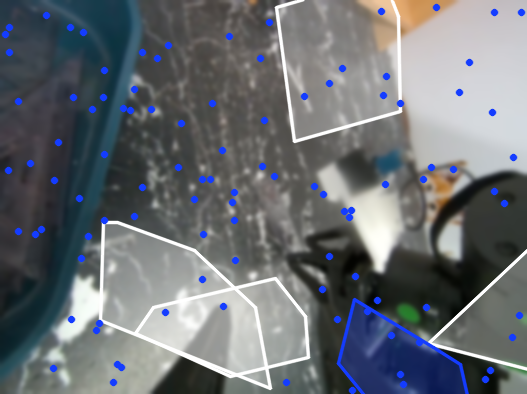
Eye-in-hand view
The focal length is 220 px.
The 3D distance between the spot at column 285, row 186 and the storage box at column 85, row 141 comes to 0.206m.
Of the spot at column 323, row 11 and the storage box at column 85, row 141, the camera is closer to the storage box at column 85, row 141.
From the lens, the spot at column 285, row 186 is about 0.294m away.
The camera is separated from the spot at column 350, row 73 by 0.414m.
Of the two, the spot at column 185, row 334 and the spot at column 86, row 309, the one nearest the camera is the spot at column 86, row 309.
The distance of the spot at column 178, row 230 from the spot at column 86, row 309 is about 0.083m.
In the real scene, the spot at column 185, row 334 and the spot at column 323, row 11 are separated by 0.498m, point to point.
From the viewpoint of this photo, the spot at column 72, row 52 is 0.181m away.
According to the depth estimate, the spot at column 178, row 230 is 0.215m from the camera.
